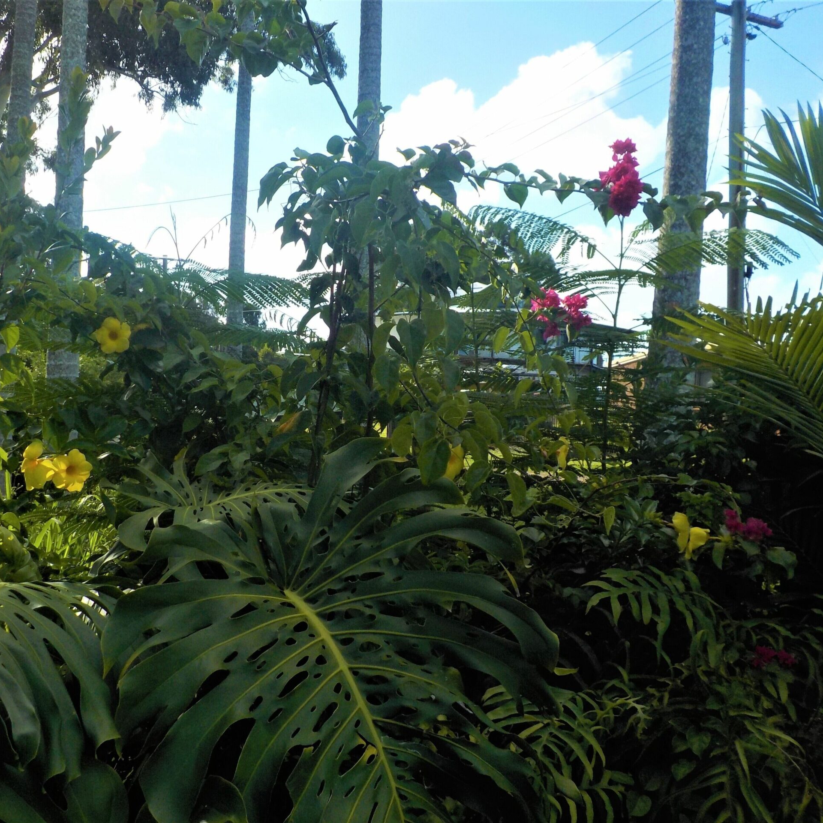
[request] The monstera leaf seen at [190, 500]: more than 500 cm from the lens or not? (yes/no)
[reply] no
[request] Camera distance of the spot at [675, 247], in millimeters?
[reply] 3260 mm
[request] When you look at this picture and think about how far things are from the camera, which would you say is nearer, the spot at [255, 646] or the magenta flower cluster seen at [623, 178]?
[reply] the spot at [255, 646]
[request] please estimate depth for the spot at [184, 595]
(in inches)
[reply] 66.3 in
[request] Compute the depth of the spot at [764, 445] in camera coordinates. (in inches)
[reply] 104.7 in
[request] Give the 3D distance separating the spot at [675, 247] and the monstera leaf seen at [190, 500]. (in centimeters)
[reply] 202.7 cm
